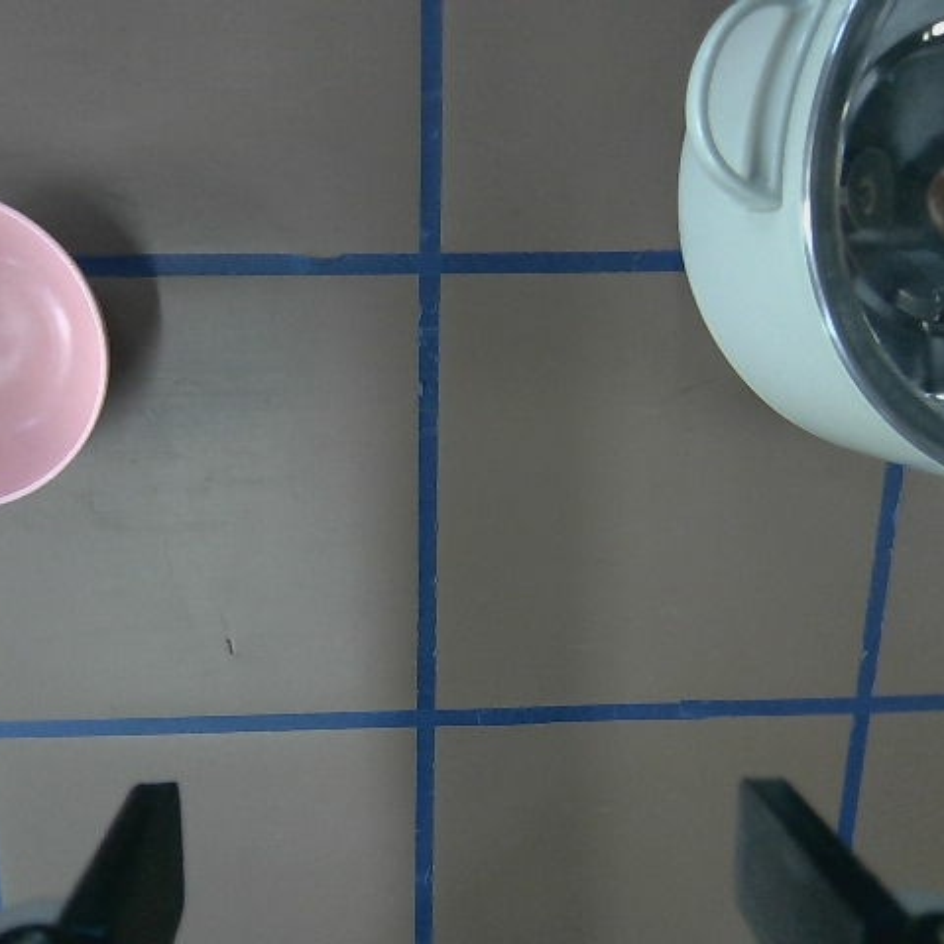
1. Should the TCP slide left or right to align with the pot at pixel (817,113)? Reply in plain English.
From the hand's current position, the pot at pixel (817,113) is to the right.
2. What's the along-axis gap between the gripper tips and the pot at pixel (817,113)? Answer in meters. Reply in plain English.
The gripper's remaining advance to be level with the pot at pixel (817,113) is 0.152 m.
